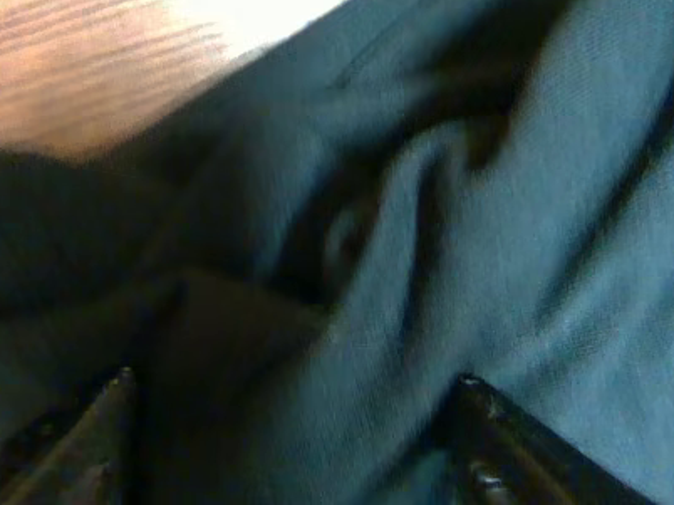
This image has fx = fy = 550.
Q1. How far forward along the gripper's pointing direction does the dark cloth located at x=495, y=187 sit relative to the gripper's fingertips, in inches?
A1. The remaining forward travel before the fingers are even with the dark cloth is 1.1 inches.

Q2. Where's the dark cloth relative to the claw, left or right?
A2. Relative to my fingers, the dark cloth is on my right.

